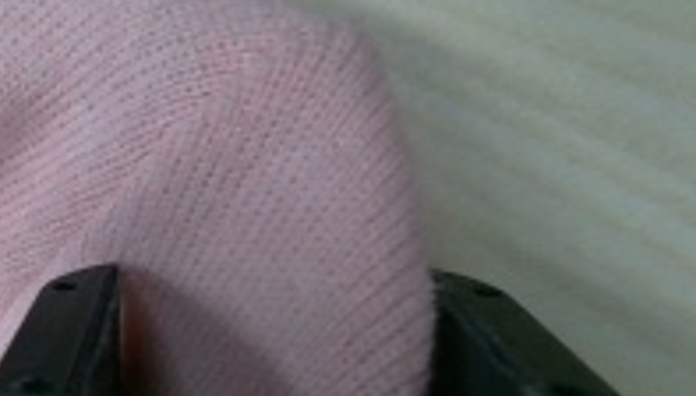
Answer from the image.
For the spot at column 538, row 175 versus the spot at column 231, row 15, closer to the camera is the spot at column 231, row 15.
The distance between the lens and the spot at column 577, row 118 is 0.125 m.
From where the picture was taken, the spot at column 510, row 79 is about 0.127 m away.
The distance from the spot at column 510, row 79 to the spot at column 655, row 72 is 0.020 m.
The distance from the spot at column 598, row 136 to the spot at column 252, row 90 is 0.056 m.
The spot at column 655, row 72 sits 0.126 m from the camera.
